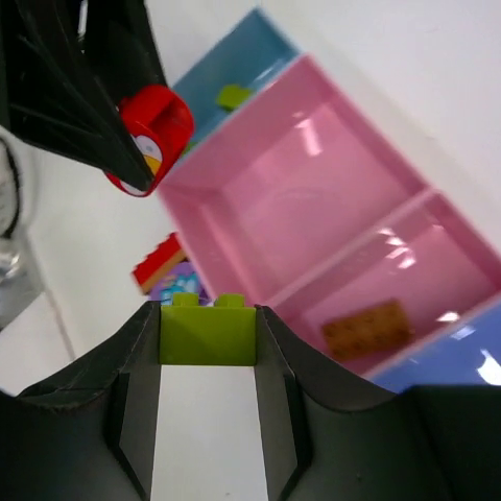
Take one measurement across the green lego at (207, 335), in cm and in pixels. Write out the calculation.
True size ≈ 1.8 cm
Opposite edges: (207, 364), (208, 306)
Size in the image = √((208 − 207)² + (364 − 306)²) = 58 px
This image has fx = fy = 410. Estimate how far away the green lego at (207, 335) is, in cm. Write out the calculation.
Distance from the camera = focal length × true size / size in the image = 410 × 1.8 / 58 = 12.7 cm
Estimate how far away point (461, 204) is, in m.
0.31
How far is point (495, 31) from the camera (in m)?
0.32
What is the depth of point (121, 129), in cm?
20.4
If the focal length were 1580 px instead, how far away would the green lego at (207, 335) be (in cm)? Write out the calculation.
Distance from the camera = focal length × true size / size in the image = 1580 × 1.8 / 58 = 49.0 cm
